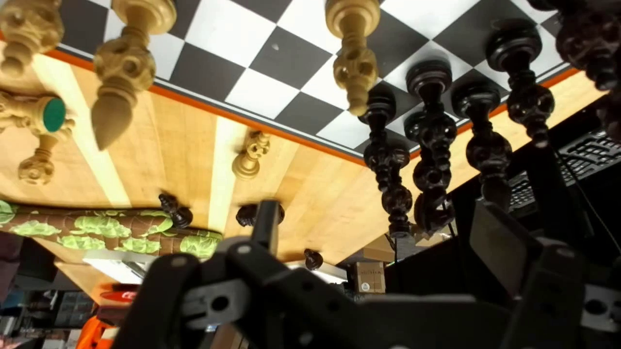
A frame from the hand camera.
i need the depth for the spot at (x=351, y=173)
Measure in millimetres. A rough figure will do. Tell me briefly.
In this image, the depth of the spot at (x=351, y=173) is roughly 403 mm.
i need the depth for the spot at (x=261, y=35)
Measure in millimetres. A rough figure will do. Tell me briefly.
In this image, the depth of the spot at (x=261, y=35) is roughly 203 mm.
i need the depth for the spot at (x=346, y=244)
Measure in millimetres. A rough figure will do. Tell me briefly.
In this image, the depth of the spot at (x=346, y=244) is roughly 651 mm.
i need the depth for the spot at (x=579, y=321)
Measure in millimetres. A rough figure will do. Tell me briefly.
In this image, the depth of the spot at (x=579, y=321) is roughly 80 mm.
